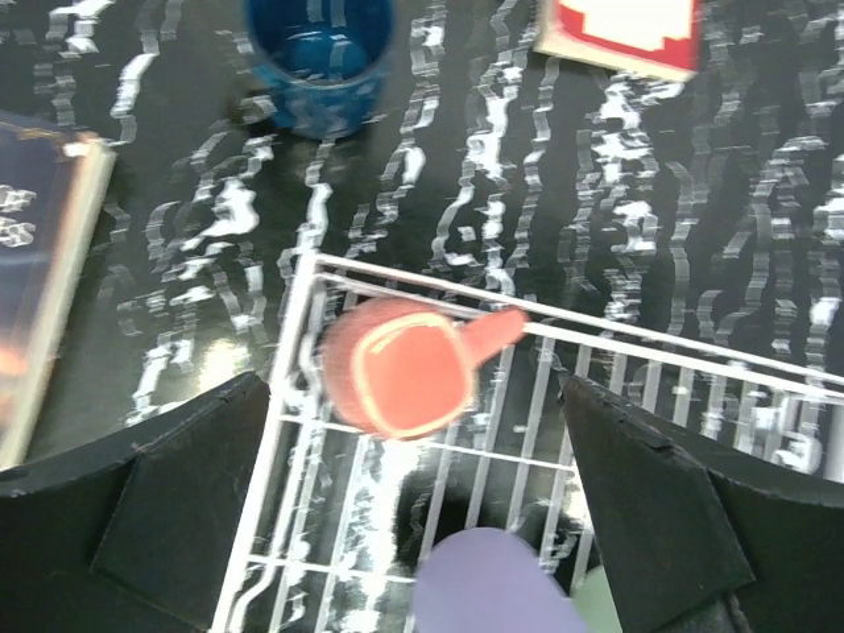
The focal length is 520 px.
<question>Trimming the image from the top edge downward, which of the dark blue cup at (321, 66) or the terracotta cup at (400, 365) stays visible longer?</question>
<answer>the terracotta cup</answer>
<question>If the gripper always grabs whichever remaining object is closest to the camera, would it grab the dark blue cup at (321, 66) later than the terracotta cup at (400, 365)?</question>
<answer>yes</answer>
<question>Is the statement 'the dark blue cup at (321, 66) is to the right of the gripper, as the camera sees it' true or false?</question>
<answer>false</answer>
<question>Suppose one were moved onto the camera's line of sight to the other, both keeping their distances. Which of the dark blue cup at (321, 66) or the terracotta cup at (400, 365) would do the blocking?</question>
<answer>the terracotta cup</answer>
